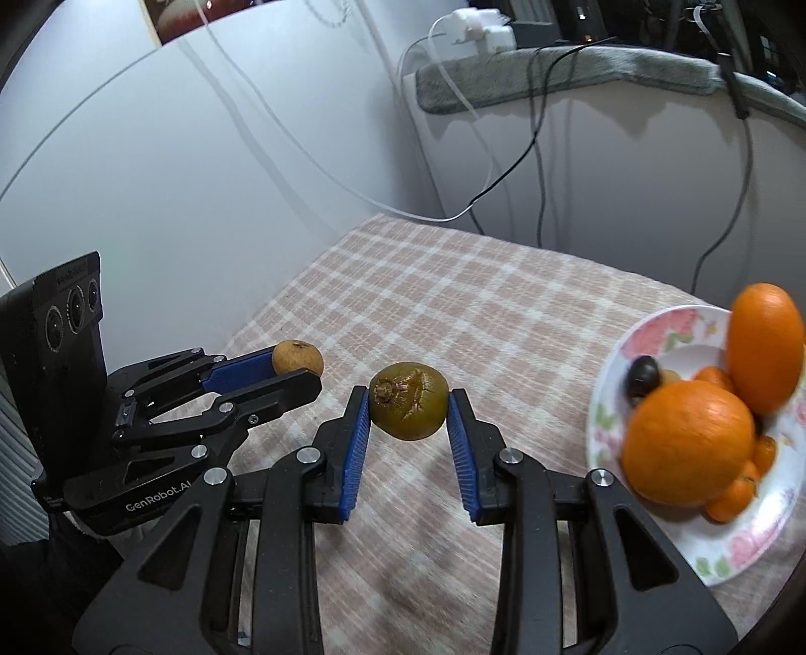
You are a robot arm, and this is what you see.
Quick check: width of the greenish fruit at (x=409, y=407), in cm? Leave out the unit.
3.1
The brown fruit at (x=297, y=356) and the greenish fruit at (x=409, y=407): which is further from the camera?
brown fruit
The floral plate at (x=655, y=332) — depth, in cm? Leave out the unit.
15.5
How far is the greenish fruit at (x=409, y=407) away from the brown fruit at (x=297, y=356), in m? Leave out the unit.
0.071
